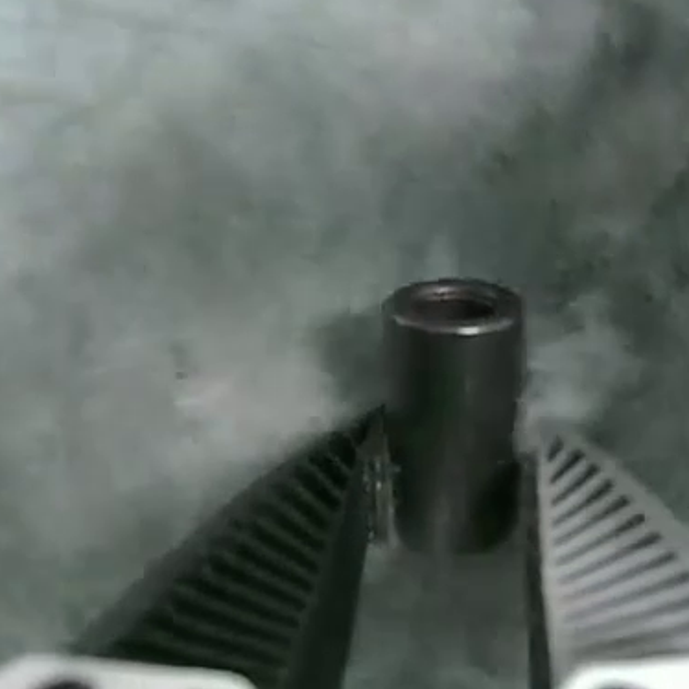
1. How wide does the dark metal sleeve measure?
The dark metal sleeve: about 0.018 m.
2. Where along the depth axis is the dark metal sleeve, counting from the camera?
That's 0.112 m.
3. What is the real-world size of the dark metal sleeve at its longest?
Estimated 0.039 m.
